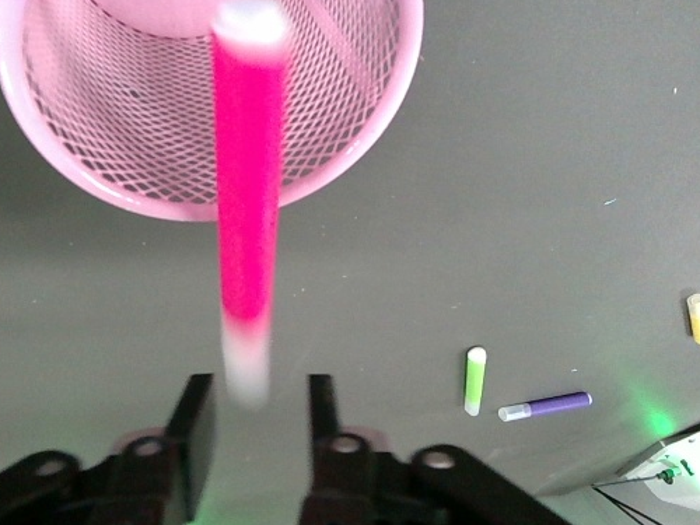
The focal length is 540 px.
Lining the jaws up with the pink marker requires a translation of 0.005 m left and 0.128 m up.
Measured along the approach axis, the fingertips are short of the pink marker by 0.032 m.
